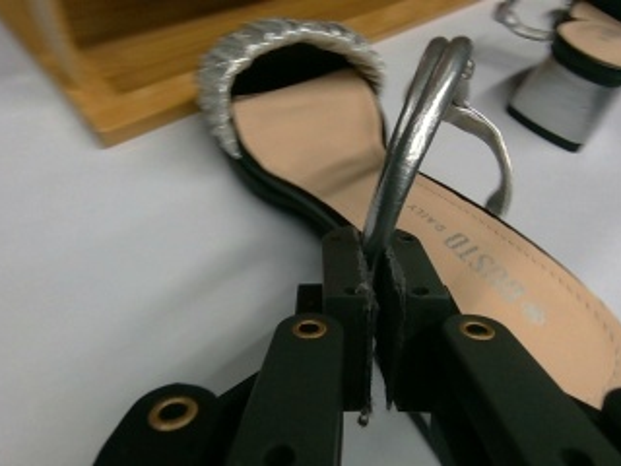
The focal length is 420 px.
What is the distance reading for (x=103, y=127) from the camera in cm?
19.8

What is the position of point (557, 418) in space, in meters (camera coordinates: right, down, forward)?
(0.031, 0.023, 0.050)

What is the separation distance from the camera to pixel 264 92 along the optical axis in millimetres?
208

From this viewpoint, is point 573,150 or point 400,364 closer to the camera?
point 400,364

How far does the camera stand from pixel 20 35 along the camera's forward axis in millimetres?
239

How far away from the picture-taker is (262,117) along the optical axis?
0.20 metres

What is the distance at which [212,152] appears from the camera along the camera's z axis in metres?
0.21

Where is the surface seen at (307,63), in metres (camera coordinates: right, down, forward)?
(-0.001, -0.086, 0.212)

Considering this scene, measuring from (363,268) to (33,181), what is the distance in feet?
0.54

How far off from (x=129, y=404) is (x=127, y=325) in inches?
1.11

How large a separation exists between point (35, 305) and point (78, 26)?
17.9cm

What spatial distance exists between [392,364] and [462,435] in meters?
0.02

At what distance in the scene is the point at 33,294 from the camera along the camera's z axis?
0.514 feet

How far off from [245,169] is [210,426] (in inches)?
5.77

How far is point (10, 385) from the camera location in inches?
5.44

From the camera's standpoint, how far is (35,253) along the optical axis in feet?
0.55

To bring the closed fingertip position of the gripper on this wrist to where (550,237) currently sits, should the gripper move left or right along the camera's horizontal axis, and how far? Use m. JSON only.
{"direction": "right", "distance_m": 0.103}

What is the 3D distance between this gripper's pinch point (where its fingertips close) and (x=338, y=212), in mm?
51

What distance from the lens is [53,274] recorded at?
16.2 cm

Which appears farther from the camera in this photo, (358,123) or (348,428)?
(358,123)

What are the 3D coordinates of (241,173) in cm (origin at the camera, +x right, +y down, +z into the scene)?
(-3.2, -2.7, 19.6)

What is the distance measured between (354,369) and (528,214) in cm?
16.9

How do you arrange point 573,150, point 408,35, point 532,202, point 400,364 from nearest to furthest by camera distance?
point 400,364
point 532,202
point 573,150
point 408,35

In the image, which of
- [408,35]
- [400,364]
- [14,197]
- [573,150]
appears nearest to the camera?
[400,364]

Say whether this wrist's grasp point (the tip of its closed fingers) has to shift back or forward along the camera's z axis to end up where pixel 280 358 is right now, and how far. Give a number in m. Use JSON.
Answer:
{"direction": "back", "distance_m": 0.047}

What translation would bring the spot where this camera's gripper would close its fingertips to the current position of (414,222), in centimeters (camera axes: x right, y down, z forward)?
(2.1, -1.0, 3.4)

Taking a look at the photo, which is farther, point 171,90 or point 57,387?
point 171,90
